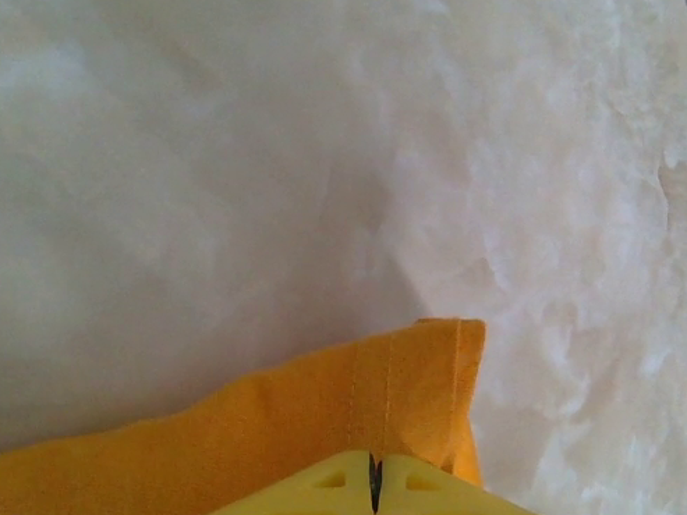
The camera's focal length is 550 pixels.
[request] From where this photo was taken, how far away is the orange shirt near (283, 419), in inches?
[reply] The depth is 4.7 in.
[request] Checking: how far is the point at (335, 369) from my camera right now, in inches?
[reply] 4.9 in, roughly.
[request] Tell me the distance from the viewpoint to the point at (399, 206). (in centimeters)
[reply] About 15.4 cm.
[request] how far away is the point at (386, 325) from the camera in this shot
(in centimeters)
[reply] The depth is 15.5 cm.
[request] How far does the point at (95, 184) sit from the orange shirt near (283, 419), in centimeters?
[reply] approx 6.2 cm
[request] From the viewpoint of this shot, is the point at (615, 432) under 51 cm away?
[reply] yes
